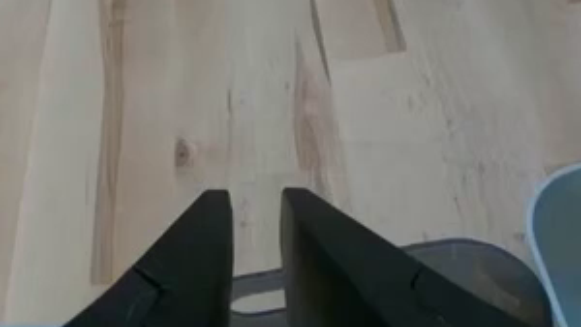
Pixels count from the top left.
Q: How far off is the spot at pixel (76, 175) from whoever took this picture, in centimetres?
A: 33.8 centimetres
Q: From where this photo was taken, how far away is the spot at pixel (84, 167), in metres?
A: 0.340 metres
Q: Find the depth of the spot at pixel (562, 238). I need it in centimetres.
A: 24.3 centimetres
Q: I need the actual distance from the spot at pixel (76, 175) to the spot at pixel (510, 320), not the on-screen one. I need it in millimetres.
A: 303 millimetres
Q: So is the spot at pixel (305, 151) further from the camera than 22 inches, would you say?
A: No
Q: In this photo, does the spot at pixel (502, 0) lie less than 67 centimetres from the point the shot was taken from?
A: Yes
